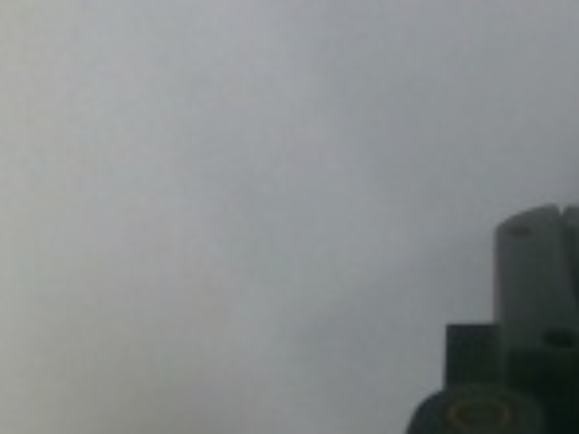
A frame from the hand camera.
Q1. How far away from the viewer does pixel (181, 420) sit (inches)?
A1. 5.3 in

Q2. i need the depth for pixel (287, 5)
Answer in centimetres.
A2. 13.1 cm

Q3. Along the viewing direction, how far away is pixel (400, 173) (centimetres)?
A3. 11.9 cm

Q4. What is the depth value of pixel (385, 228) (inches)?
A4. 4.7 in

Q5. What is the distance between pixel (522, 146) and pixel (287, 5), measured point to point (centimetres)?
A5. 4.3 cm

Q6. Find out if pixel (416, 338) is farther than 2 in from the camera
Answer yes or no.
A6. Yes

